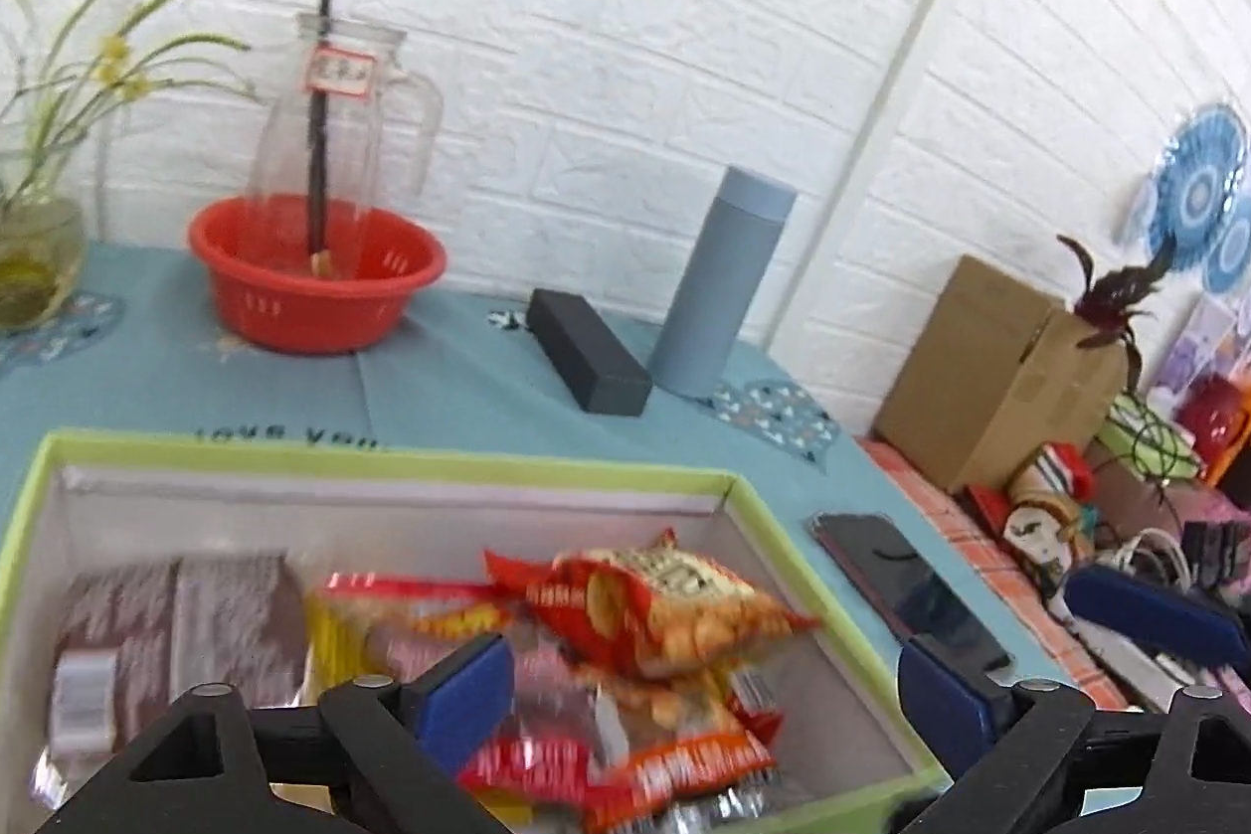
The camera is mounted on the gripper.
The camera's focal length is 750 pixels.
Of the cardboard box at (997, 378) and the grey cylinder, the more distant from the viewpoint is the cardboard box.
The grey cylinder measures 5.5 centimeters across.
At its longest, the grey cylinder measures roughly 18.5 centimeters.
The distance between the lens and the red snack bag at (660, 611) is 22.5 centimeters.
